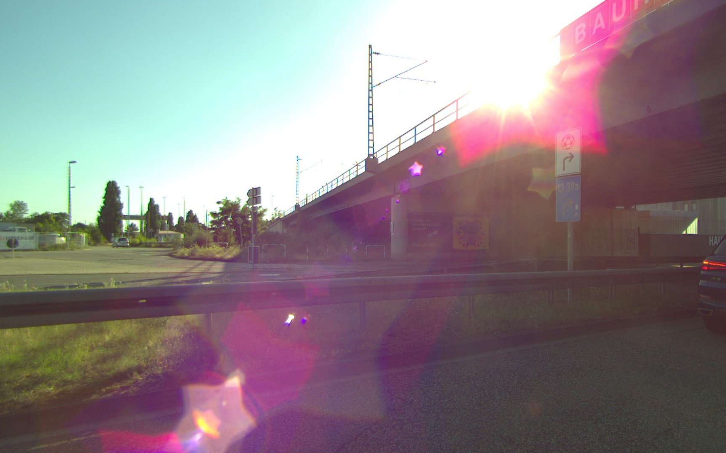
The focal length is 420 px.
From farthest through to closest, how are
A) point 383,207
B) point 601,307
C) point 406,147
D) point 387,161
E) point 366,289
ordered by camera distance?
point 383,207 > point 387,161 > point 406,147 > point 601,307 > point 366,289

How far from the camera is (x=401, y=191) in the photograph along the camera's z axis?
1212 inches

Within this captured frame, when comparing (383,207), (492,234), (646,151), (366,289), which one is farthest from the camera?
(383,207)

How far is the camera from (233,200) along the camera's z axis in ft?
177

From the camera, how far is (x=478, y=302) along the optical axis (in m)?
7.58

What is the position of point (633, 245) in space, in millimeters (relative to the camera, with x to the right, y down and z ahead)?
(27310, 1851, 41734)

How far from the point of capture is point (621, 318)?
7.17 metres

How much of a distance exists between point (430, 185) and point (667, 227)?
32700 mm

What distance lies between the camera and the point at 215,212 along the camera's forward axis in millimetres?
54310

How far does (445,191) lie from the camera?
108 ft

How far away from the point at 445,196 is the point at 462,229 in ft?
9.52

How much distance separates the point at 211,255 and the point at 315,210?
39122 mm

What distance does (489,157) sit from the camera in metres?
20.2

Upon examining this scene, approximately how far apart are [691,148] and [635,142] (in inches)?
126

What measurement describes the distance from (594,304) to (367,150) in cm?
2385

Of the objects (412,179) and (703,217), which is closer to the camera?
(412,179)

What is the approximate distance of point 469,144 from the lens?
21.7m

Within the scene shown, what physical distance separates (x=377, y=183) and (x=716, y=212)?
63.6 metres

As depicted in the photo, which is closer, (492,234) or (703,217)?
(492,234)

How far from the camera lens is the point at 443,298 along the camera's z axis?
8.20 meters

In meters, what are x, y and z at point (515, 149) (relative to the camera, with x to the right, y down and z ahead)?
(6.69, -3.24, 18.20)

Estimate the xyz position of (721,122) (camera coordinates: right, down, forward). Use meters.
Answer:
(11.25, -3.15, 12.97)

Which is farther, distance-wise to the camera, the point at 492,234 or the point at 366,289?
the point at 492,234
